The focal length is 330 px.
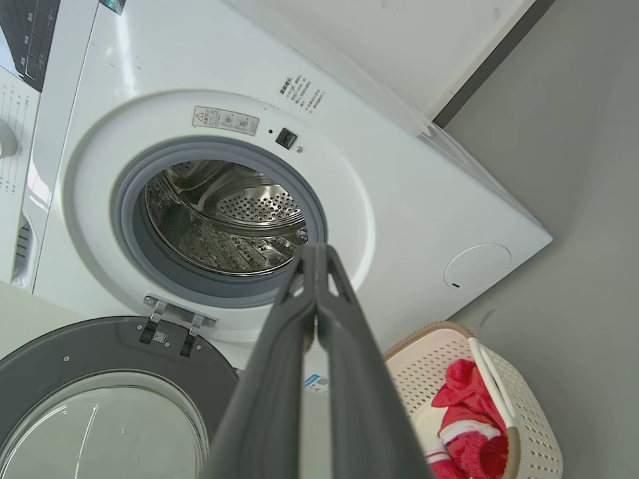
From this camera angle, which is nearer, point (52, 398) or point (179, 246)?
point (52, 398)

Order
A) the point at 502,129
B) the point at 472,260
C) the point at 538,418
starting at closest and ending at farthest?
the point at 538,418, the point at 472,260, the point at 502,129

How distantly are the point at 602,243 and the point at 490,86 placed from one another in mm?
588

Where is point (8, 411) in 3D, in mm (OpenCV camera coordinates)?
(-454, 252, 447)

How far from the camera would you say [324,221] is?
529 mm

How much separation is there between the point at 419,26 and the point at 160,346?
38.14 inches

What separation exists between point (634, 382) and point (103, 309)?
0.829 meters

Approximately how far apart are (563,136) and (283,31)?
586 mm

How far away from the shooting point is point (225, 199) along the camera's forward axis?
0.924m

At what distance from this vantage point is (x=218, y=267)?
690mm

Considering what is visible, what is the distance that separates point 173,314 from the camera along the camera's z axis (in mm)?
630

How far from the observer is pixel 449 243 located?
21.20 inches

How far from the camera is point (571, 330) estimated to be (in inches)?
19.44

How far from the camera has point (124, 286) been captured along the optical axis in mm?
600

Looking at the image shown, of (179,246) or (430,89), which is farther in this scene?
(430,89)

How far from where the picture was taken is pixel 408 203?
19.18 inches

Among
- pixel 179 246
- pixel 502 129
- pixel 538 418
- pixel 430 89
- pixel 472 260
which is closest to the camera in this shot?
pixel 538 418

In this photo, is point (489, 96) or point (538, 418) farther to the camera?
point (489, 96)

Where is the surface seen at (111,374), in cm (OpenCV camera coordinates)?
(-34.0, 22.1, 52.1)

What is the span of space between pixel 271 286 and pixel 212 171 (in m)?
0.408

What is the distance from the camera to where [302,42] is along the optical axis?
1.447 feet

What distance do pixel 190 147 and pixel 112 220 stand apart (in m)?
0.195

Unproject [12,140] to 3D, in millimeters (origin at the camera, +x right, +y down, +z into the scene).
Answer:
(-410, -133, 411)
